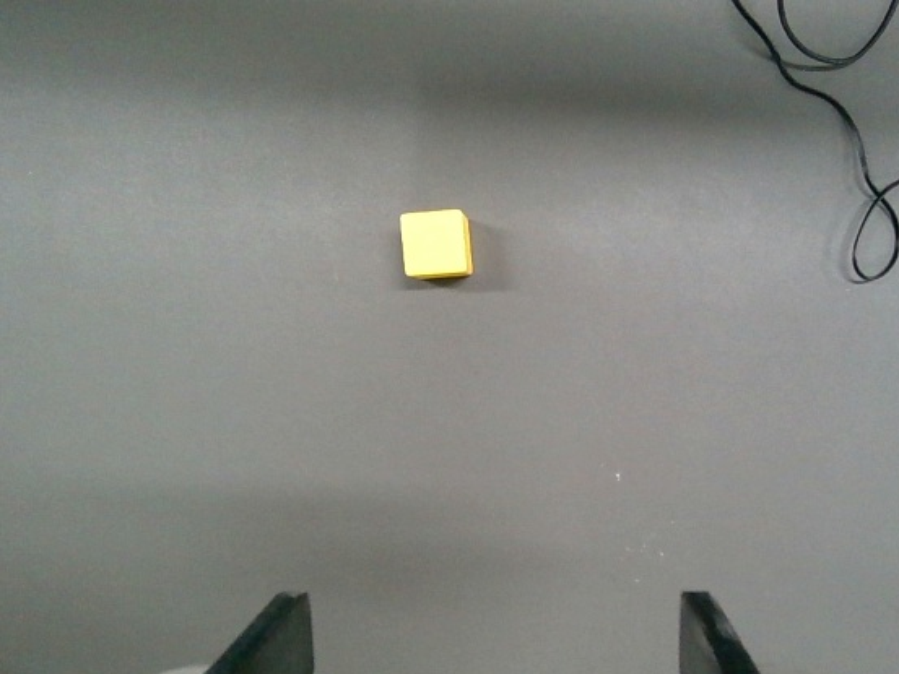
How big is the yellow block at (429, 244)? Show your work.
Actual span ≈ 5.2 cm
Edges: (404, 247), (469, 241)
Apparent span = √((469 - 404)² + (247 - 241)²) = 65 px
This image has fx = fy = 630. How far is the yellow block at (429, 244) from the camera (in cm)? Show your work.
Depth = focal length · actual span / apparent span = 630 · 5.2 / 65 = 50.4 cm
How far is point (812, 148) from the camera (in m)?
0.536
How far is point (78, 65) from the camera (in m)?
0.543
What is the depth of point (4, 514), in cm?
59.3
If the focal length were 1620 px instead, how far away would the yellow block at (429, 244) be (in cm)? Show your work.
Depth = focal length · actual span / apparent span = 1620 · 5.2 / 65 = 129.6 cm
